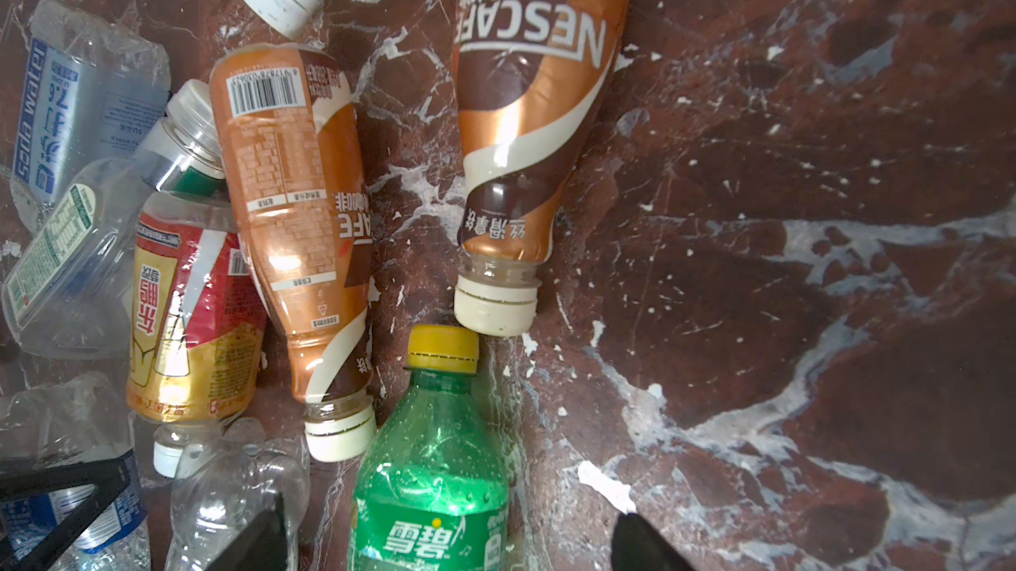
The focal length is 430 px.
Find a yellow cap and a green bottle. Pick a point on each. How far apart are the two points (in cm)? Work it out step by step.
Yellow cap: at (443, 348), depth: about 17.3 cm
Green bottle: at (431, 510), depth: about 15.3 cm
Difference in the image plane: about 5.1 cm
Depth difference = 17.3 - 15.3 = 2.0 cm
Total distance = sqrt(difference in the image plane^2 + depth difference^2) = sqrt(5.1^2 + 2.0^2) = 5.5 cm
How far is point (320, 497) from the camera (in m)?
0.236
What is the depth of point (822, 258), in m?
0.145
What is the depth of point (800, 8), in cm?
14.6
